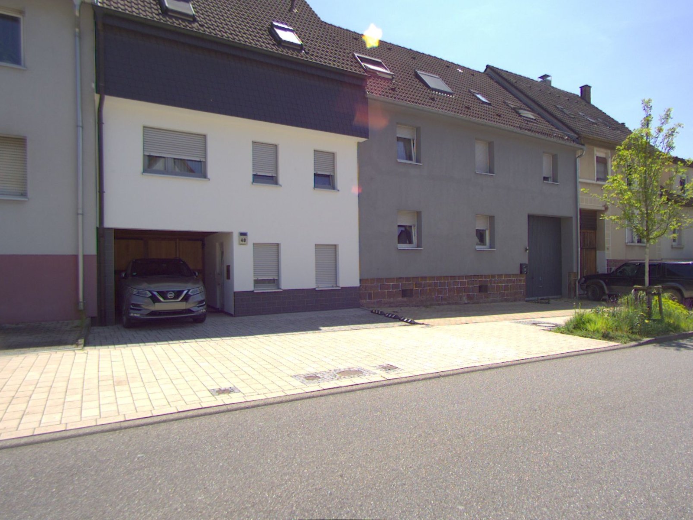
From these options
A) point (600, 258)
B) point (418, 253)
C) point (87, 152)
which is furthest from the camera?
point (600, 258)

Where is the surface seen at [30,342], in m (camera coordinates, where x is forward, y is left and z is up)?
(7.12, 5.32, -1.34)

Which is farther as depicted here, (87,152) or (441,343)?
(87,152)

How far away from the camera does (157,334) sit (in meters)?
8.43

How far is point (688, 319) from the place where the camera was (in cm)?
1106

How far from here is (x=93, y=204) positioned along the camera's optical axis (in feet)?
32.3

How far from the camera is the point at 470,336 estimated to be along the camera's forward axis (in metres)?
8.69

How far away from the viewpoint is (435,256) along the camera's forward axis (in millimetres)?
15372

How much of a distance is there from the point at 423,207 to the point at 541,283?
8121 millimetres

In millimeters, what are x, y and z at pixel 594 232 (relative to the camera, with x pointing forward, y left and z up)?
(21601, -12469, 1328)

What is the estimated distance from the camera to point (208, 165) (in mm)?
11197

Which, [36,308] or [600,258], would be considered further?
[600,258]

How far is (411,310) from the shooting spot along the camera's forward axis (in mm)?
12761

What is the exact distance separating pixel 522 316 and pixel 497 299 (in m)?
4.88

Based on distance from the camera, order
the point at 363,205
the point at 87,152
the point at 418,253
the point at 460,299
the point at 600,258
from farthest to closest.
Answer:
1. the point at 600,258
2. the point at 460,299
3. the point at 418,253
4. the point at 363,205
5. the point at 87,152

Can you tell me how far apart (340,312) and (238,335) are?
3985 mm

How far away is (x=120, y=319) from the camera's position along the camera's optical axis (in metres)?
9.72

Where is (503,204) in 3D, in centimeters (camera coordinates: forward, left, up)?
(1727, -632, 215)

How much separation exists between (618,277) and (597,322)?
10.5 metres

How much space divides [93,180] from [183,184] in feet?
6.54

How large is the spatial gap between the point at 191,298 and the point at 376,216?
6.57m

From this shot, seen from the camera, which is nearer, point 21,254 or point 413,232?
point 21,254

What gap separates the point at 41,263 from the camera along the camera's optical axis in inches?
366
